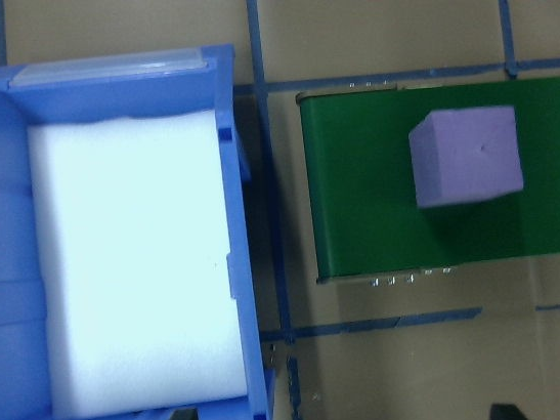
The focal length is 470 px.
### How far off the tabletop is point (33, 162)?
1.3 inches

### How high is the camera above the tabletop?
17.5 inches

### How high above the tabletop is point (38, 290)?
1.7 inches

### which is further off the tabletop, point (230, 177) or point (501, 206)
Point (230, 177)

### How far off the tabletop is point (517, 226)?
2.8 inches

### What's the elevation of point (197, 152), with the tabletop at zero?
1.2 inches

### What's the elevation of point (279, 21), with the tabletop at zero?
0.0 inches

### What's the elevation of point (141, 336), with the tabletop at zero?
1.4 inches

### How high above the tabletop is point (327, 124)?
2.7 inches

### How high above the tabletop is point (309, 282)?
0.0 inches

